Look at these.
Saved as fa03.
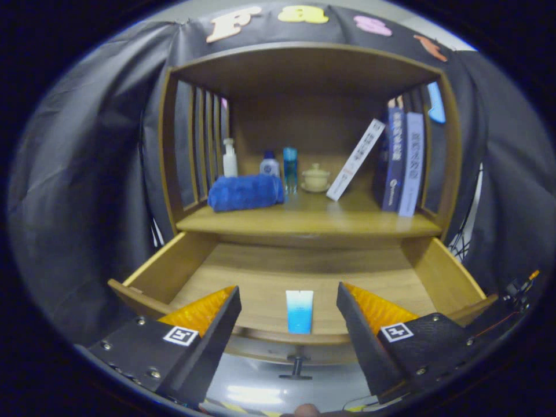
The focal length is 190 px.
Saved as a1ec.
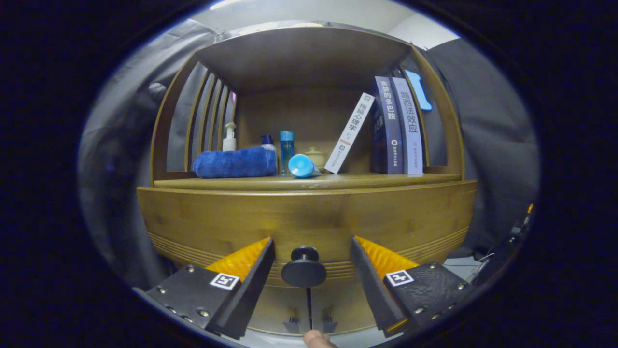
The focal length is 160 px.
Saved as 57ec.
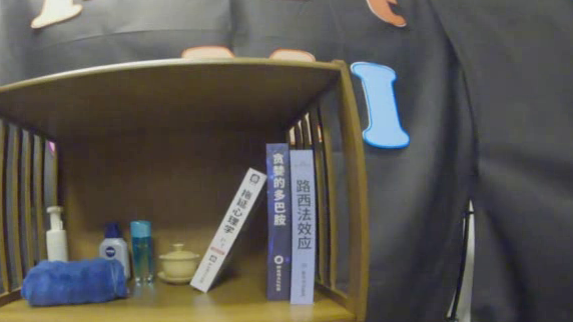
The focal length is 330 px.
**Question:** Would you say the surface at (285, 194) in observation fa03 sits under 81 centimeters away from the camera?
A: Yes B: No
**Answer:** A

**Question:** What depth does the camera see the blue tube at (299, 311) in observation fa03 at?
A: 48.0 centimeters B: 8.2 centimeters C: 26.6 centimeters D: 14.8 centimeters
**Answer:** C

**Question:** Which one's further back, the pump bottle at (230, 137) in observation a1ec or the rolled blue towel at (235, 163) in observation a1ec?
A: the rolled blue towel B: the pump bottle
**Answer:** B

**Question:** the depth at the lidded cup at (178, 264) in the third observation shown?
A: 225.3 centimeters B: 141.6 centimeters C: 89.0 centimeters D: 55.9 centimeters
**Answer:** D

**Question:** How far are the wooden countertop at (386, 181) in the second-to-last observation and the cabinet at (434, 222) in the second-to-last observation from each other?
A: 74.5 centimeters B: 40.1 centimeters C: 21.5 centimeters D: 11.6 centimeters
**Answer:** D

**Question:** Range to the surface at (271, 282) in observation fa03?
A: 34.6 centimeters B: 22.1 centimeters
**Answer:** A

